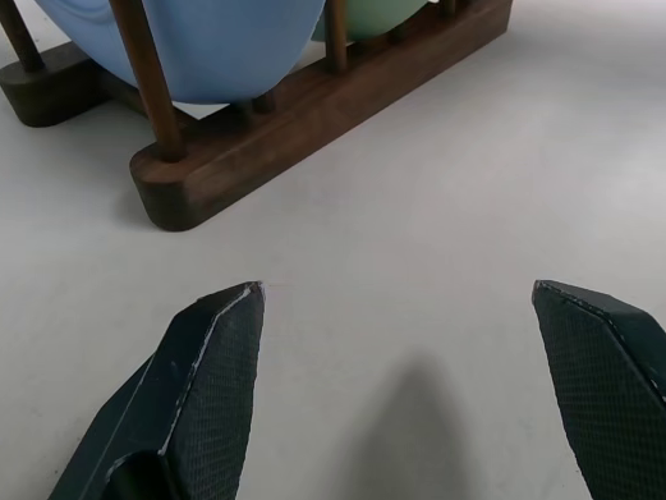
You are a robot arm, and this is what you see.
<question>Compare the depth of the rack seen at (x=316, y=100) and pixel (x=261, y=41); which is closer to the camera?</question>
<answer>pixel (x=261, y=41)</answer>
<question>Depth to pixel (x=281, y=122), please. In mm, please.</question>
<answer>~178 mm</answer>
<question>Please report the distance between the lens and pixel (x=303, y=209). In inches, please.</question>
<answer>~7.0 in</answer>
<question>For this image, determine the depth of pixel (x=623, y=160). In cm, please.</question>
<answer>~18.9 cm</answer>
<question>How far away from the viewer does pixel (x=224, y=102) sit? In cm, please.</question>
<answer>~16.6 cm</answer>
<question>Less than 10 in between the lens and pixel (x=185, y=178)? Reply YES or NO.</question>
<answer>YES</answer>
